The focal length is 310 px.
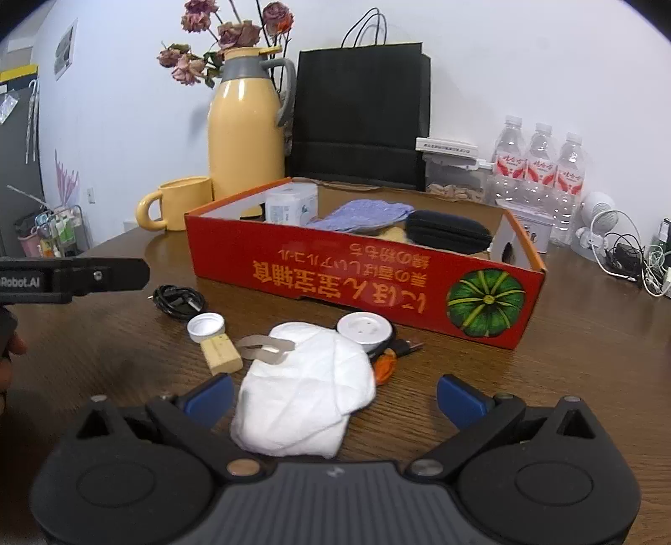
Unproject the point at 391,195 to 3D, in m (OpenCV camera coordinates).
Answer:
(0.078, -0.152, 0.422)

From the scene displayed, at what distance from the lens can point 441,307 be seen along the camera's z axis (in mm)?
230

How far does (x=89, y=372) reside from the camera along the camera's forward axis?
185 millimetres

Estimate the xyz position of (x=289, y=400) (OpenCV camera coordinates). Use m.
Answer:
(-0.026, 0.054, 0.166)

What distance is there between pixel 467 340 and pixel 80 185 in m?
1.95

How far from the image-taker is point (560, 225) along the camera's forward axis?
0.47m

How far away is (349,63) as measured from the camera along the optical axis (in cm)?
45.0

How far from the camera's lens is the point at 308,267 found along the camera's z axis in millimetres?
257

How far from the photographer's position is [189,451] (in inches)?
2.39

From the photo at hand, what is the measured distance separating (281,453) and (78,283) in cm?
13.4

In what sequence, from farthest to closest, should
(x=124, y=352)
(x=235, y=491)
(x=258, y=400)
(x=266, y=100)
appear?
1. (x=266, y=100)
2. (x=124, y=352)
3. (x=258, y=400)
4. (x=235, y=491)

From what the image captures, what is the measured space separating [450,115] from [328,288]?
1.646 feet

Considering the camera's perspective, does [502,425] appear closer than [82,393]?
Yes

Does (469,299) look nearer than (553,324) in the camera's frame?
Yes

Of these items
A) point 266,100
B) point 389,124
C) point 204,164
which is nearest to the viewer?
point 266,100

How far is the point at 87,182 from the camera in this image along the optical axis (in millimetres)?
1164

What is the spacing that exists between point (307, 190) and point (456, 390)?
10.65 inches

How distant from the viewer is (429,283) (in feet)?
0.73

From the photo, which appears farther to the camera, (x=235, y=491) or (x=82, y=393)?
(x=82, y=393)

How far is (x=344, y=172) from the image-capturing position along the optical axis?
55.2cm

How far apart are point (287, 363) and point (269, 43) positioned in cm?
59.1

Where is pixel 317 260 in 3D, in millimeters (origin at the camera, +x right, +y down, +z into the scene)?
(-15, -34, 249)

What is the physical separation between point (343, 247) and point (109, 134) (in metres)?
1.41
